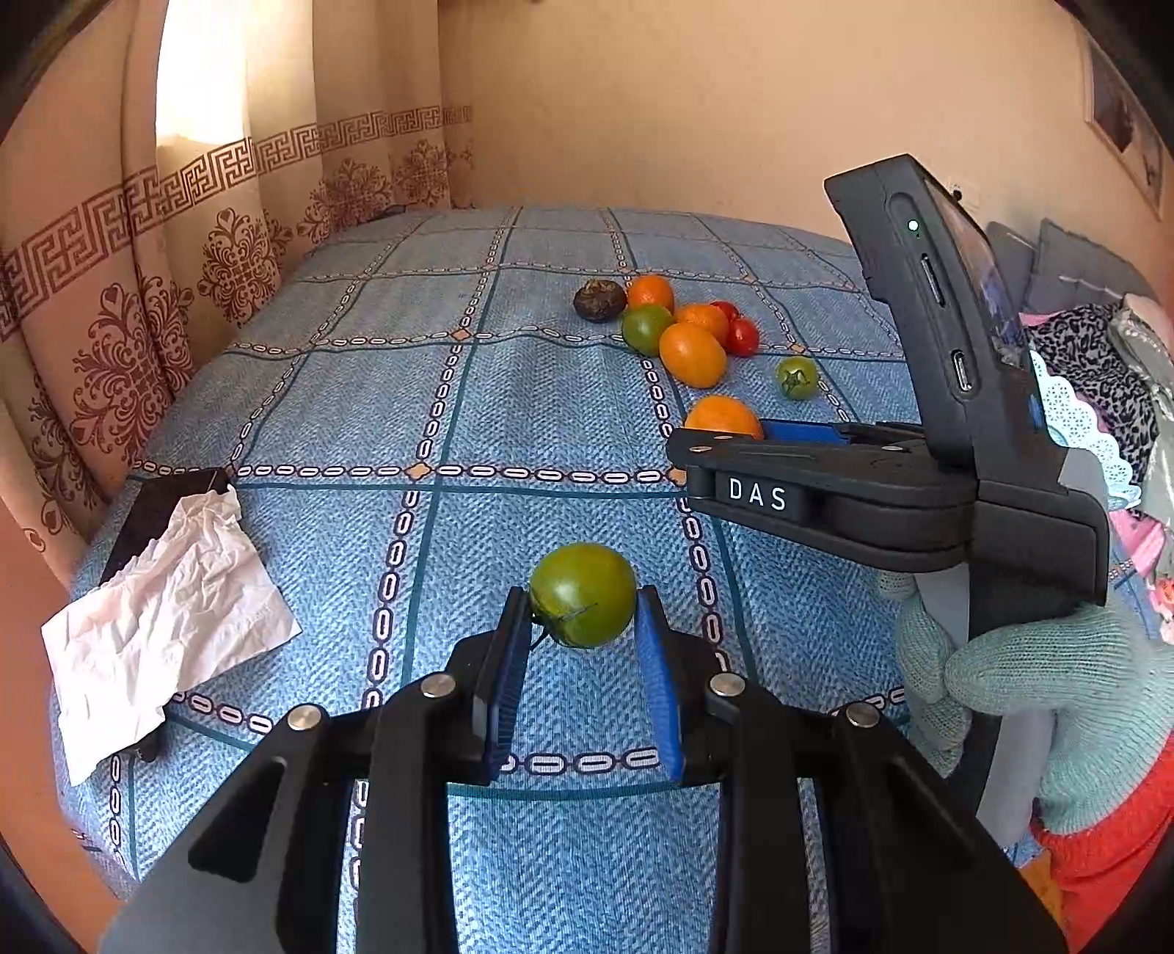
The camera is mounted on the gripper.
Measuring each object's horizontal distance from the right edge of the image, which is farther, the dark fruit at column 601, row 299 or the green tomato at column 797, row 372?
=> the dark fruit
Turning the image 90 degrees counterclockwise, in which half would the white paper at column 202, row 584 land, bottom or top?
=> bottom
